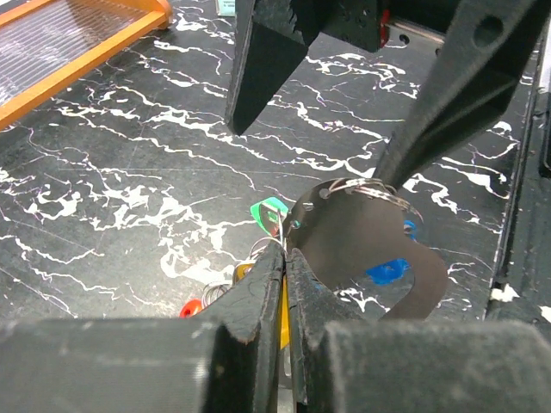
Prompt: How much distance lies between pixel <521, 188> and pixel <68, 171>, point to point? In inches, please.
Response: 15.3 inches

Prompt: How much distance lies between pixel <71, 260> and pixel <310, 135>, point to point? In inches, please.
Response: 8.7 inches

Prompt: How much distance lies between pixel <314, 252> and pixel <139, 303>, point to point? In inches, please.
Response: 6.1 inches

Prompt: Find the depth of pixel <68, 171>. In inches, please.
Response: 13.1 inches

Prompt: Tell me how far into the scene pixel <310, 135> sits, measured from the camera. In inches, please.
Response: 13.7 inches

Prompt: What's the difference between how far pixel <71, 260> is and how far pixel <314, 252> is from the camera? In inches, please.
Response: 5.0 inches

